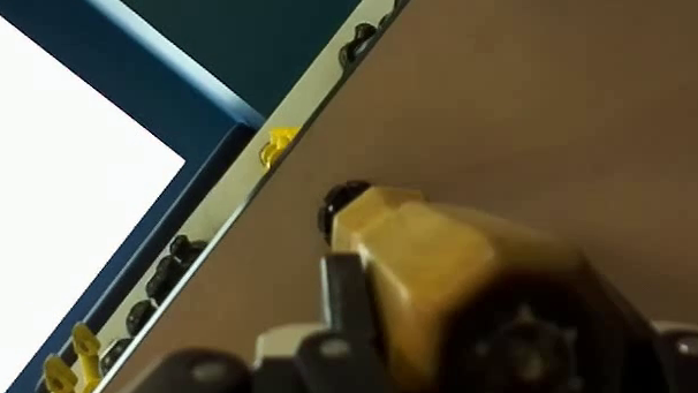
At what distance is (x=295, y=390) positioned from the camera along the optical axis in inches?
4.84

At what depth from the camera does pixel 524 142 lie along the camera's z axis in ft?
1.004

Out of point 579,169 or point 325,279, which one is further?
point 579,169

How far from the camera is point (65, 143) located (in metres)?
2.727

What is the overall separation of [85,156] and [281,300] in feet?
8.485

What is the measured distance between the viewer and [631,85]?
0.309m

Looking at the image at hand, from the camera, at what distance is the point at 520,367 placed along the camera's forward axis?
0.430 ft

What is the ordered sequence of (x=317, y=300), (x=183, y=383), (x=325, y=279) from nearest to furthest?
(x=183, y=383), (x=325, y=279), (x=317, y=300)

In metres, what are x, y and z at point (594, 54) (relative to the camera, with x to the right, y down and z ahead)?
(0.087, -0.050, 0.307)

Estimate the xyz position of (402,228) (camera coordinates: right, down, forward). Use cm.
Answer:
(1.0, 0.6, 16.6)

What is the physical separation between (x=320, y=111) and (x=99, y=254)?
257.1cm

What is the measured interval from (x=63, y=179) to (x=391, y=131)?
2601mm

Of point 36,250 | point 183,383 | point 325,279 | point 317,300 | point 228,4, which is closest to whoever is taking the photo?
point 183,383

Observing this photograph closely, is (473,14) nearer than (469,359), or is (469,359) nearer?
(469,359)

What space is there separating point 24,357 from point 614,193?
2678 mm

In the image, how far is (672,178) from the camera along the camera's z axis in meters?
0.311

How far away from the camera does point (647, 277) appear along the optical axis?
312 mm

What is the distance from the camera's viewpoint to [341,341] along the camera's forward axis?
127 millimetres

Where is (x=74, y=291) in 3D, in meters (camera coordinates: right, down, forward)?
(-0.899, 0.309, 2.710)

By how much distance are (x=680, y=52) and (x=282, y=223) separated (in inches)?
6.06

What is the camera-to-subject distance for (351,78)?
0.300 m

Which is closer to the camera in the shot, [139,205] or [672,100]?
[672,100]

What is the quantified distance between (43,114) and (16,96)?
0.103 m
